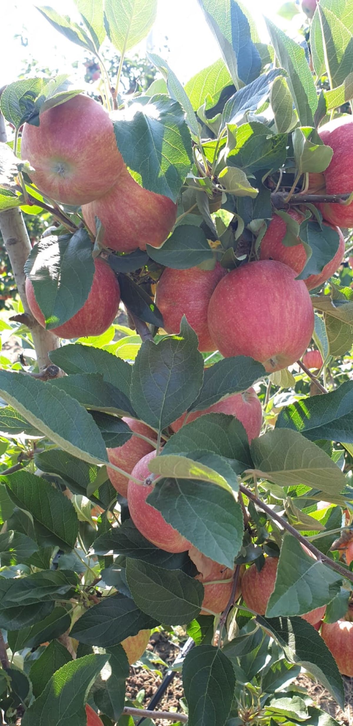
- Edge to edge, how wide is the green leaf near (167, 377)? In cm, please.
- 5.0 centimeters
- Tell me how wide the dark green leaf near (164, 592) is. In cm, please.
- 4.1 centimeters
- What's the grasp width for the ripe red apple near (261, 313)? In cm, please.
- 8.4 centimeters
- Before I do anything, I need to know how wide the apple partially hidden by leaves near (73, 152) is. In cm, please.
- 7.9 centimeters
